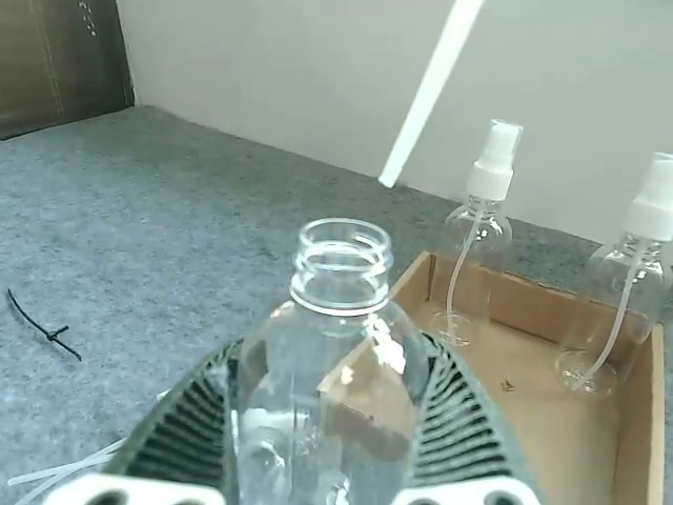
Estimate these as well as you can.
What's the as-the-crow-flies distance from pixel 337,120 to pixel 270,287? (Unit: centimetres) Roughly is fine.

~26 cm

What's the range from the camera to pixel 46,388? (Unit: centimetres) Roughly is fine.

~28 cm

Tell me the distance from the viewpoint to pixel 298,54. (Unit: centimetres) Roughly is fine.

~53 cm

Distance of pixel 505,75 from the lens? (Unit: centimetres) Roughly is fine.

~42 cm

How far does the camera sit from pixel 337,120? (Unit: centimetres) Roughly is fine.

~54 cm

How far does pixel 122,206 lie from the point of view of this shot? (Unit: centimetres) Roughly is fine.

~47 cm

